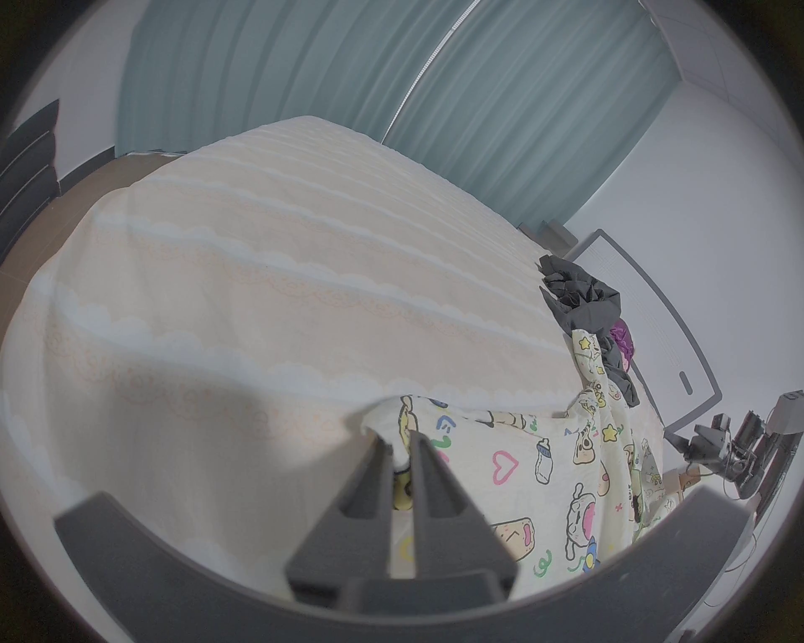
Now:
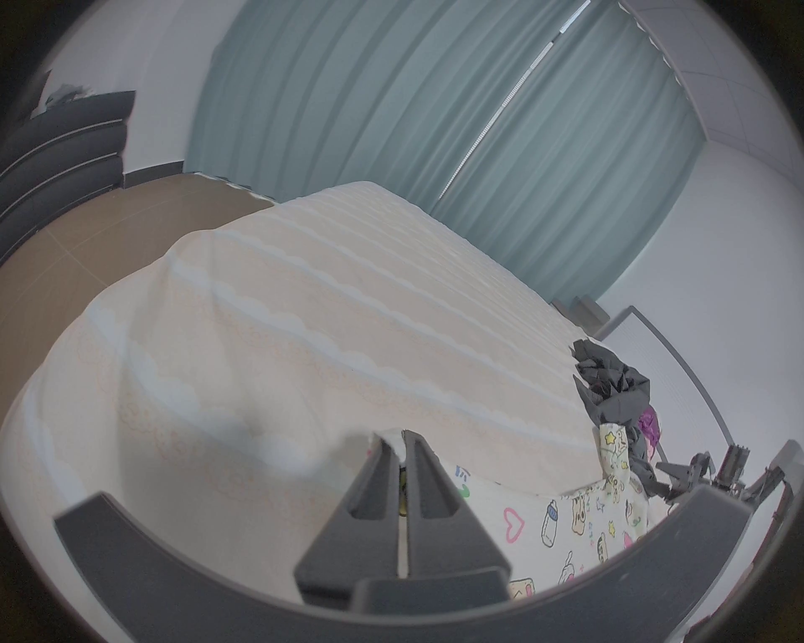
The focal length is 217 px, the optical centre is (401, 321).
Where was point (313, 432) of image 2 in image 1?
[216, 326]
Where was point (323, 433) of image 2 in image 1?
[226, 326]
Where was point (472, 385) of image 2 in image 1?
[416, 280]
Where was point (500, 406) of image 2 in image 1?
[451, 301]
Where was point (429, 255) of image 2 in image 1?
[373, 173]
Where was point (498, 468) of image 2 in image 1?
[452, 361]
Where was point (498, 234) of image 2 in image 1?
[456, 158]
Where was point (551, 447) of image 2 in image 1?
[517, 346]
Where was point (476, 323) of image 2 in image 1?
[425, 229]
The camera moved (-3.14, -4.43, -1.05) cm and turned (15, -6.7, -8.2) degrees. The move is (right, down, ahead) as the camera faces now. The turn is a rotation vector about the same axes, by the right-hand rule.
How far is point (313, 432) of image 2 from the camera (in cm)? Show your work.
Same point in image 1: (216, 326)
Lens distortion: too large to triangulate
Depth ≈ 10.0 cm
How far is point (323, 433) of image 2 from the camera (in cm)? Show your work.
Same point in image 1: (226, 326)
Lens distortion: too large to triangulate
Depth ≈ 10.2 cm
